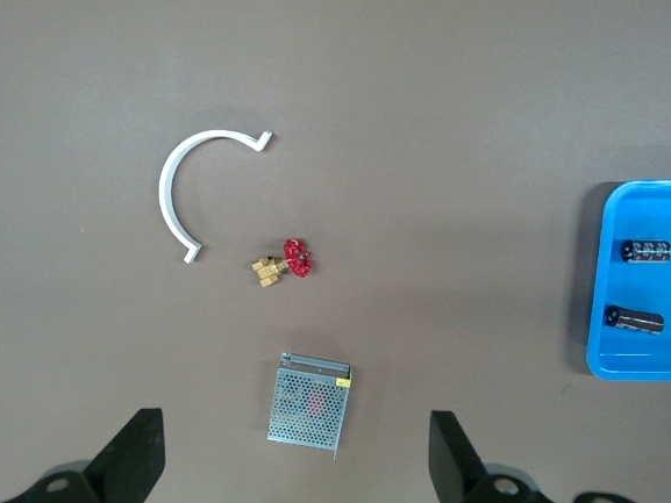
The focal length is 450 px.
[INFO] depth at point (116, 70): 22 in.
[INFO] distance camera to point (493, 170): 23 in.
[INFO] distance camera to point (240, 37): 22 in.
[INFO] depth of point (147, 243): 24 in.
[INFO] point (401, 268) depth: 24 in.
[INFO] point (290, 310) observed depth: 24 in.
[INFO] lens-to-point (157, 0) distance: 22 in.
